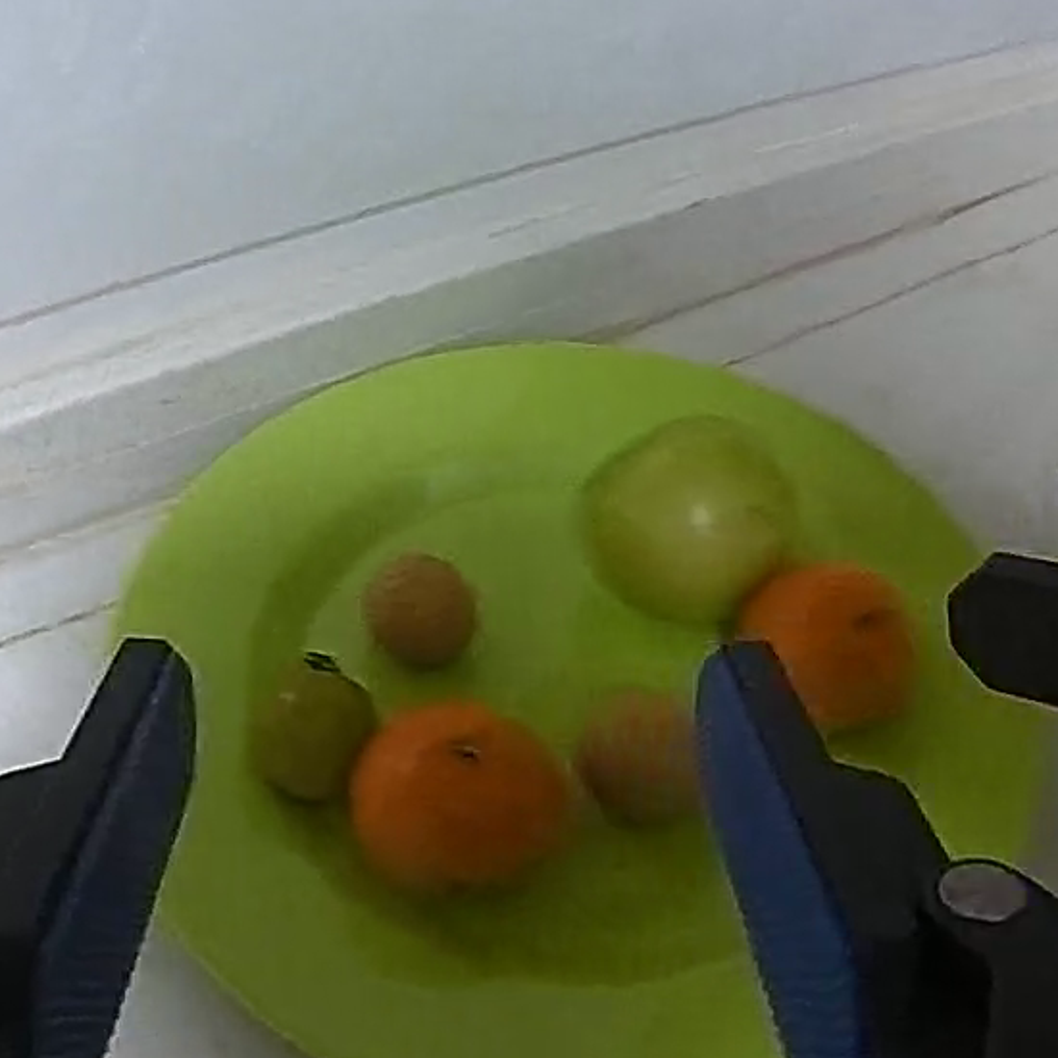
the orange at (462, 801) breadth ... 4 cm
the orange at (462, 801) depth value ... 21 cm
the plate depth ... 21 cm
